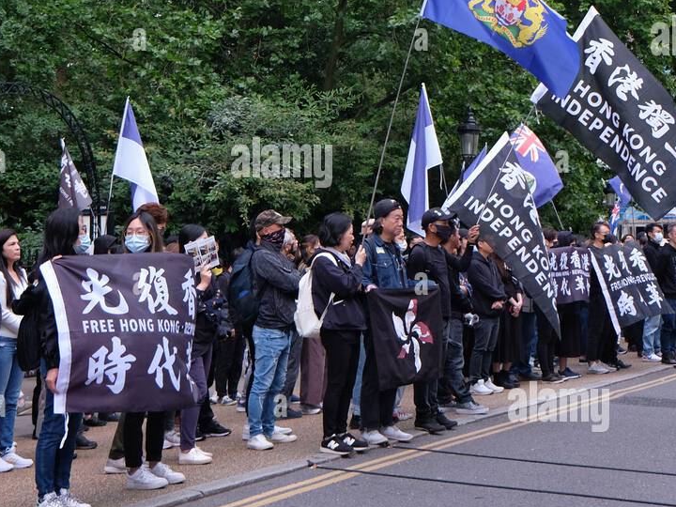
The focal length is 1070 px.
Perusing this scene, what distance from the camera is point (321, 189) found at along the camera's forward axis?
19385mm

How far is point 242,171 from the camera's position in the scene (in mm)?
17244

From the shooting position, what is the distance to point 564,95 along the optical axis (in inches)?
460

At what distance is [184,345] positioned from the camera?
7.31 metres

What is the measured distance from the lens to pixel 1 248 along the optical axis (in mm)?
8946

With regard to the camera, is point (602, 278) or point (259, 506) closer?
point (259, 506)

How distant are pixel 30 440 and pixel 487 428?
172 inches

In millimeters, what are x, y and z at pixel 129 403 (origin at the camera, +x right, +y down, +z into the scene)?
(-1356, 971, 6905)

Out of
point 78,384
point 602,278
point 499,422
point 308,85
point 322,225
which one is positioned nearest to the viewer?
point 78,384

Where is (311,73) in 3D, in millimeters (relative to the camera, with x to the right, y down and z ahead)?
(-531, -3567, 21037)

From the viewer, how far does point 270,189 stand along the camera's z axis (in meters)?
17.0

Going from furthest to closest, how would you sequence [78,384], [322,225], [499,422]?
1. [499,422]
2. [322,225]
3. [78,384]

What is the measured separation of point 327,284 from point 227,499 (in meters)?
1.99

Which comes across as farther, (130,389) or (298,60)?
(298,60)

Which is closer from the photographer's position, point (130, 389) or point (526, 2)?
point (130, 389)

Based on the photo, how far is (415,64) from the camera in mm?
20545

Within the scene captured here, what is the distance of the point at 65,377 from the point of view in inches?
262

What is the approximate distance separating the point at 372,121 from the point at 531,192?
7752 millimetres

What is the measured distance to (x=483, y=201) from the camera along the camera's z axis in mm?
11735

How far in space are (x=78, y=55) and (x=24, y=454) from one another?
1199 cm

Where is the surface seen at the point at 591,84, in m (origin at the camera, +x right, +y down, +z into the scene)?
(2.80, -1.88, 11.89)

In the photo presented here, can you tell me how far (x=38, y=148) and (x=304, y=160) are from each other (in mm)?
5367

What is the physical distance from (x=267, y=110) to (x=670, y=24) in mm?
12974
